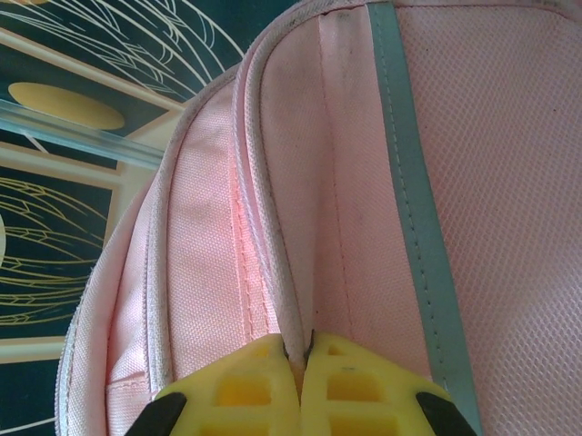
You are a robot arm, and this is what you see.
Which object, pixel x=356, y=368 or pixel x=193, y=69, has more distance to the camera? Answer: pixel x=193, y=69
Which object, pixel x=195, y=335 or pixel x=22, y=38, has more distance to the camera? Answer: pixel x=22, y=38
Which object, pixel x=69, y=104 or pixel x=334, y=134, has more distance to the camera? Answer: pixel x=69, y=104
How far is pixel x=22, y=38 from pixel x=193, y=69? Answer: 0.21 m
